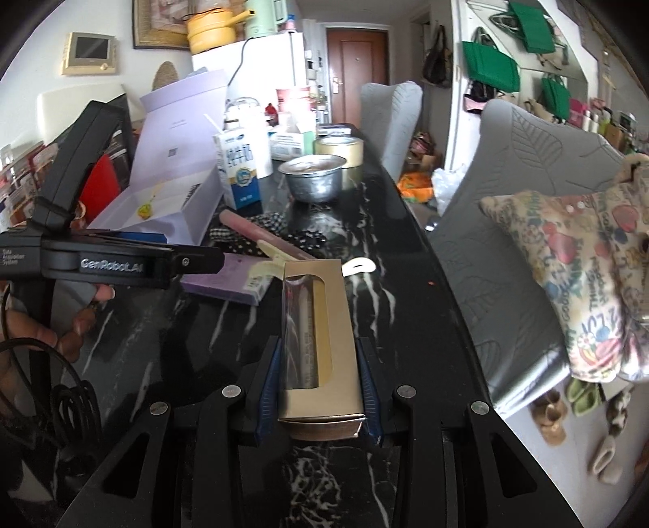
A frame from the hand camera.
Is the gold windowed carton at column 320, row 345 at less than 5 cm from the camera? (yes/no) No.
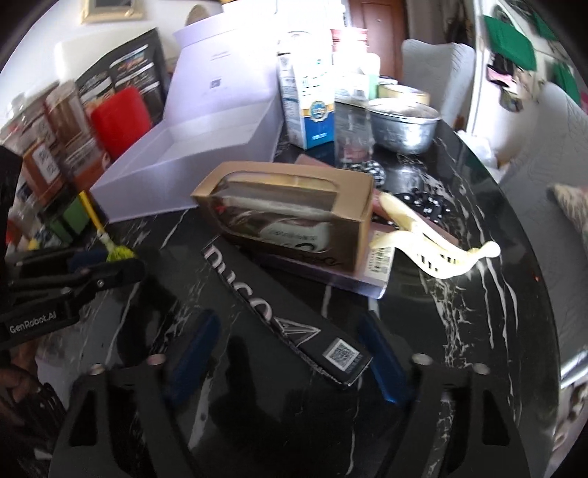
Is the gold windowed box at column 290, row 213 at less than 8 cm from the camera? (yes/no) No.
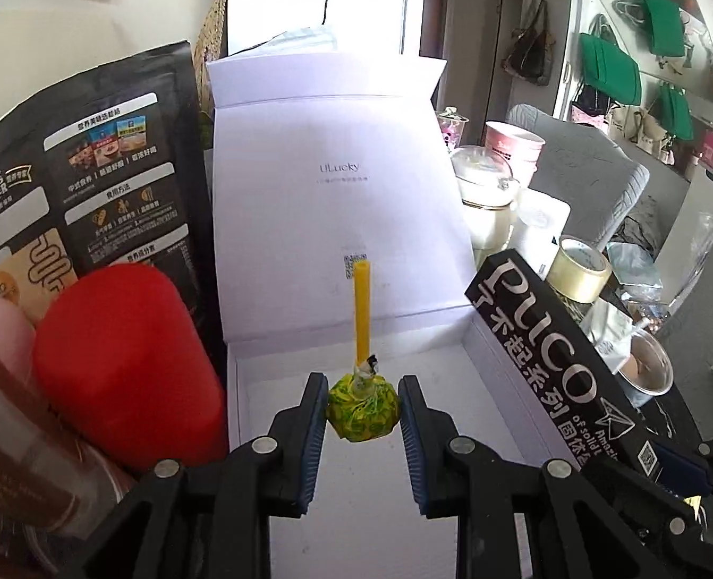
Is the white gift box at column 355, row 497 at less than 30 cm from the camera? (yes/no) Yes.
